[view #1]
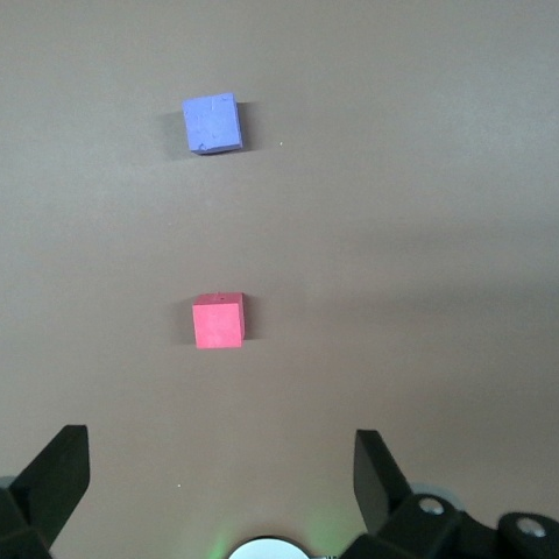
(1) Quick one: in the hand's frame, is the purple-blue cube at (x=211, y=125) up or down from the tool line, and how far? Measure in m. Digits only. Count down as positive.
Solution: -0.216
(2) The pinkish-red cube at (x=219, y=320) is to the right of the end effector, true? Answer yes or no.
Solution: no
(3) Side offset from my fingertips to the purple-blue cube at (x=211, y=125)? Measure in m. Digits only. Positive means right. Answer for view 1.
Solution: -0.036
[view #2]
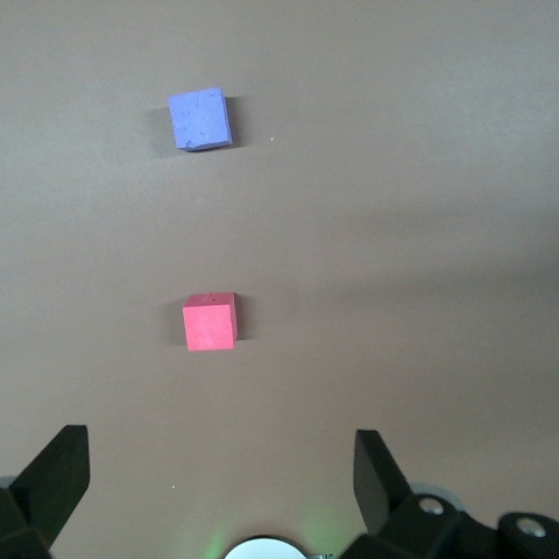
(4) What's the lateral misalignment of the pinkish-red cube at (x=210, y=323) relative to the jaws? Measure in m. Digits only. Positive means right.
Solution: -0.041
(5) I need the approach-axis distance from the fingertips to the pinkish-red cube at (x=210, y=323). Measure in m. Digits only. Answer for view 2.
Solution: 0.398
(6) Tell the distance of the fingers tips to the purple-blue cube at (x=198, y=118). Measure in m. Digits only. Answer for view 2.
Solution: 0.429
